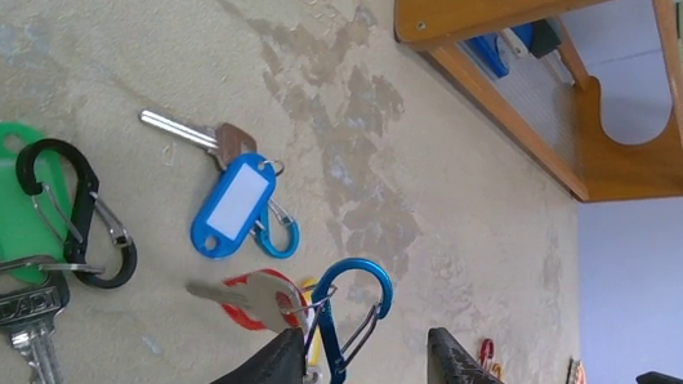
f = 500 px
> Sliding the camera sideways to centre the blue-tagged key at [227, 215], which way should it move, left or right?
left
> Which direction, left or right, do you sweep the green tag at [21, 235] to get it farther from the gripper, as the camera sees it?
left
> If the camera fired its flash, would the green tag at [21, 235] catch less of that light than the blue carabiner clip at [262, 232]?
no
> Which side of the blue-tagged key at [227, 215] do I put my fingers on to slide it closer to the gripper, right or left, in the camera view?
left
> If a tool sits on the right side of the blue carabiner clip in the camera's view and pushes it sideways, will the blue carabiner clip move away from the gripper?
yes
> Would a gripper entering from the right border of the photo reach the green tag at [21, 235] sooner than one entering from the left border?
no
